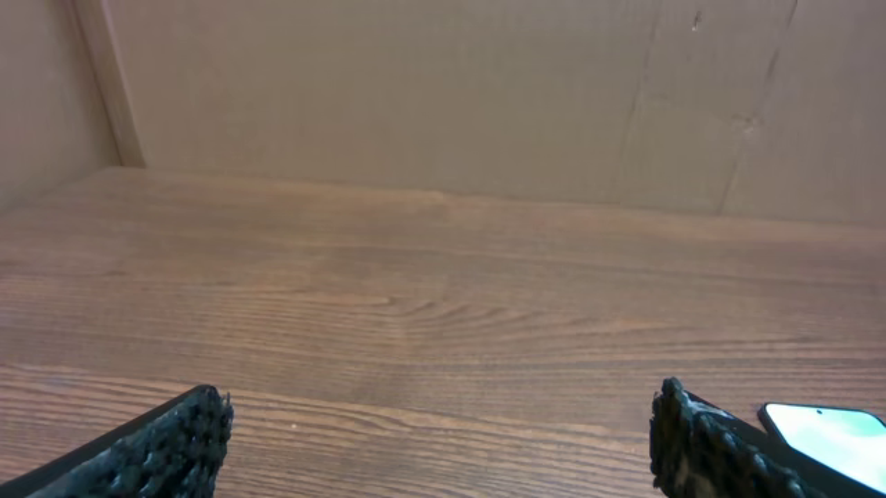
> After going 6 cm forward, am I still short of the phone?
Yes.
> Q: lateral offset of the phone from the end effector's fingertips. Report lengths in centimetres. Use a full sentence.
The sideways correction needed to align the end effector with the phone is 25.7 cm right.
